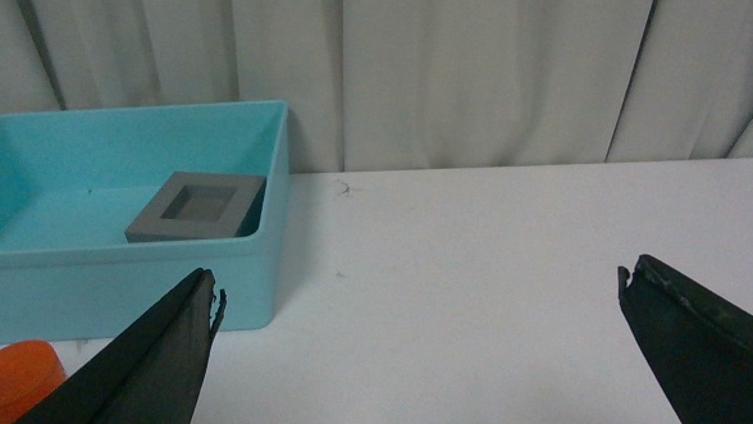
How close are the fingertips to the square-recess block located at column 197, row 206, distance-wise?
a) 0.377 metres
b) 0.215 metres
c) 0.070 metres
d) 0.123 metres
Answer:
a) 0.377 metres
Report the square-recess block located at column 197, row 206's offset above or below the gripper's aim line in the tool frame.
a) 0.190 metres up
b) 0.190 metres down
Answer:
b) 0.190 metres down
